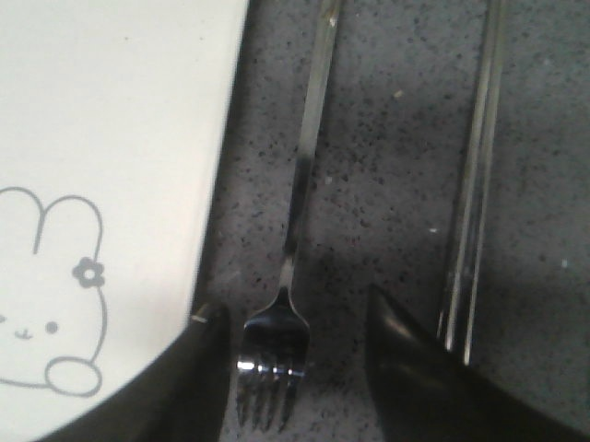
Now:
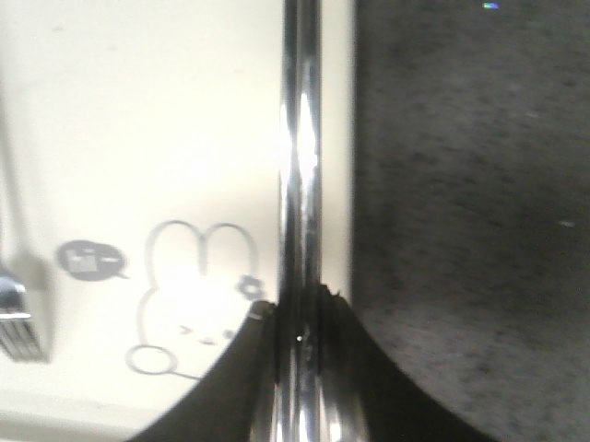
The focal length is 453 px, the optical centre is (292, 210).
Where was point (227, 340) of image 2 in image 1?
[49, 334]
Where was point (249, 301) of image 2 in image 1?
[84, 289]
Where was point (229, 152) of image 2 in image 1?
[93, 119]
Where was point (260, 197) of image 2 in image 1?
[119, 172]
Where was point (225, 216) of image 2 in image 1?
[75, 189]
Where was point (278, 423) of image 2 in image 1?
moved
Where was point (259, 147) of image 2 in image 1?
[128, 119]
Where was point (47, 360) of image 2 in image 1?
out of view
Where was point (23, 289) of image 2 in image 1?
out of view
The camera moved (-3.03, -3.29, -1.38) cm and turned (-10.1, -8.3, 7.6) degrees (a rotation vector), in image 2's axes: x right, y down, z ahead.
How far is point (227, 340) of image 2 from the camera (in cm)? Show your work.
Match in image 1: (49, 334)
Lens distortion: small
Without the rotation = (49, 334) rotated by (10.1, 8.3, -7.6) degrees = (146, 270)
Parallax in x = 146 − 227 = -81 px
Pixels from centre = 146 − 292 = -146 px
Depth = (focal length × move right − pixels from centre × move ahead) ÷ parallax = (453 × (-3.03) − (-146) × (-1.38)) ÷ (-81) = (-1372.59 − 201.48) ÷ (-81) = -1574.07 ÷ (-81) = 19.4 cm
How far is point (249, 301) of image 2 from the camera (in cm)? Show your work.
Match in image 1: (84, 289)
Lens distortion: small
Without the rotation = (84, 289) rotated by (10.1, 8.3, -7.6) degrees = (168, 227)
Parallax in x = 168 − 249 = -81 px
Pixels from centre = 168 − 292 = -124 px
Depth = (focal length × move right − pixels from centre × move ahead) ÷ parallax = (453 × (-3.03) − (-124) × (-1.38)) ÷ (-81) = (-1372.59 − 171.12) ÷ (-81) = -1543.71 ÷ (-81) = 19.1 cm
